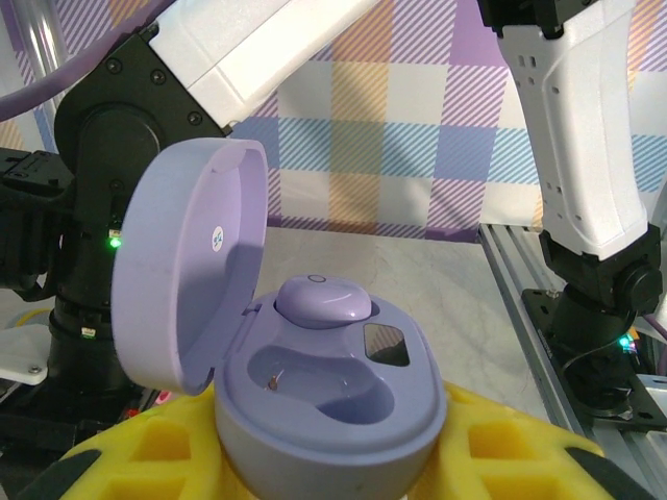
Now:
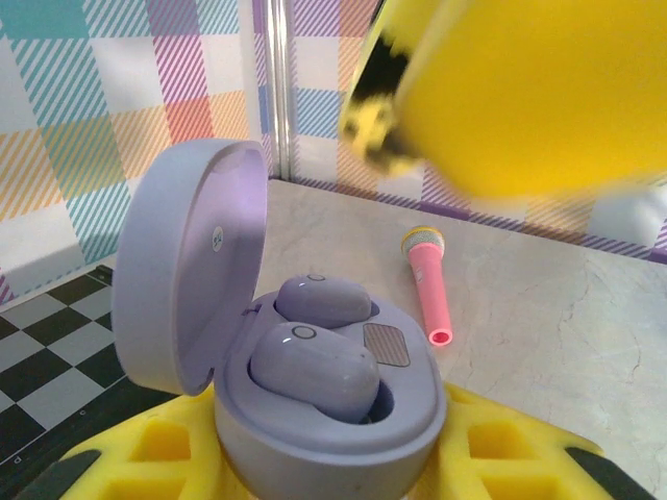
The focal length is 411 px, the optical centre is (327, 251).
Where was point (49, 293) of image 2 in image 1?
out of view
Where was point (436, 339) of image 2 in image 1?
hidden
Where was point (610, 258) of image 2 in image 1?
[394, 242]
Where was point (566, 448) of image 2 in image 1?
on the gripper
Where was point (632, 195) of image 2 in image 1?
[404, 186]
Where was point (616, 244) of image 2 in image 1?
[399, 228]
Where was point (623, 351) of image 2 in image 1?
hidden
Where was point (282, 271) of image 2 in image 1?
hidden
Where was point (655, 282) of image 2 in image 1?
[425, 257]
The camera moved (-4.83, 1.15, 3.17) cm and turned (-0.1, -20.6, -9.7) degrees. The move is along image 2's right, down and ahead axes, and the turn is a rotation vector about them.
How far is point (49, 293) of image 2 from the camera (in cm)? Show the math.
In image 1: out of view, so can't triangulate
Estimated depth ~ 38.8 cm
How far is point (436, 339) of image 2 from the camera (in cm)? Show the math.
In image 1: hidden, so can't triangulate
Estimated depth ~ 39.1 cm
